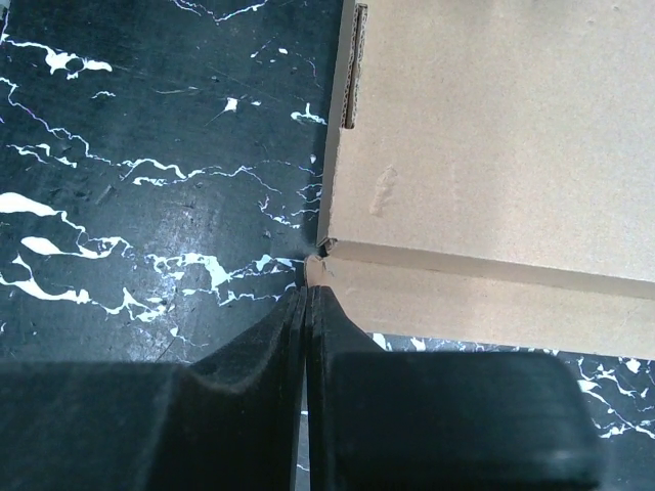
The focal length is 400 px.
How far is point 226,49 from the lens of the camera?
0.583 ft

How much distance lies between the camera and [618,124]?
0.16 meters

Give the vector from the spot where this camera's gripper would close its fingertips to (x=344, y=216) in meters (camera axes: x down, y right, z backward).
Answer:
(-0.029, 0.014, -0.006)

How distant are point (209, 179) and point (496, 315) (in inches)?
5.32

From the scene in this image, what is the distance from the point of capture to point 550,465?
1.13 inches

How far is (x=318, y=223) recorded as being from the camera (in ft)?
0.59

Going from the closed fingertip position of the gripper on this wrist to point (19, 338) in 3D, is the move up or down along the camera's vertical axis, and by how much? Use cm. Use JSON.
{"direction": "down", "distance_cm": 2.0}

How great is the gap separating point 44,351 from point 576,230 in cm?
22.4

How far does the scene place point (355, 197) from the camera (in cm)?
15.4

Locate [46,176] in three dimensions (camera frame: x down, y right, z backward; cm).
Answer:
(-3.1, -11.9, -16.8)

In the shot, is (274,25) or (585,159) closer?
(585,159)

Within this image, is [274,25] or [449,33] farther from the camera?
[274,25]

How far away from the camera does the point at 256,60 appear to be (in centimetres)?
17.9

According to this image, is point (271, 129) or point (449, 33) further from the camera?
point (271, 129)

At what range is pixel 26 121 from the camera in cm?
16.7

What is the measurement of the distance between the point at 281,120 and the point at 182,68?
0.159 ft

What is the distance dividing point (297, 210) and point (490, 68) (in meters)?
0.10

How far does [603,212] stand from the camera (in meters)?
0.16

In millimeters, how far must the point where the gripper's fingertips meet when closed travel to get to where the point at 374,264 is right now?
30

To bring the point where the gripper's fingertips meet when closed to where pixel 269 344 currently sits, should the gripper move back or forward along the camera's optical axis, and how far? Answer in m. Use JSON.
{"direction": "back", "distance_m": 0.060}

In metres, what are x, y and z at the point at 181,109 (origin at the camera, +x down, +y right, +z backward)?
(-0.061, -0.064, -0.175)

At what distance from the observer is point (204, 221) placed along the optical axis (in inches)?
6.93

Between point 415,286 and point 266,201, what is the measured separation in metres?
0.07

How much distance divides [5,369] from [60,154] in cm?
16.8

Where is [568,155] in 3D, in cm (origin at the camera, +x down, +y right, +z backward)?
(-3.7, 9.6, -15.9)
